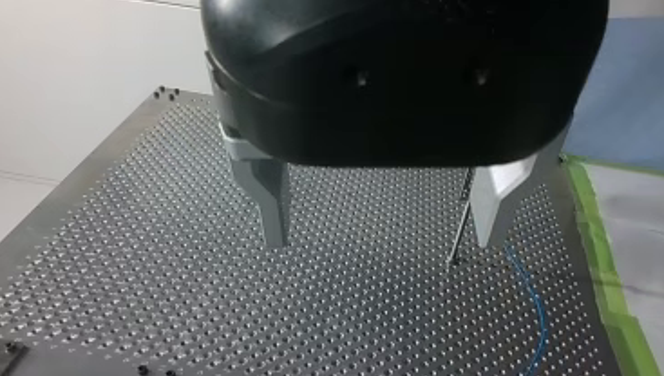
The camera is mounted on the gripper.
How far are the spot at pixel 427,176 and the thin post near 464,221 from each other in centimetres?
Best guess: 22.6 cm.
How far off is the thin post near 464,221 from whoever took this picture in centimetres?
It's roughly 74.6 cm from the lens.
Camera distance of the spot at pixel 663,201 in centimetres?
Approximately 99.0 cm.
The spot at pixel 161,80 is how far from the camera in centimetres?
About 166.1 cm from the camera.
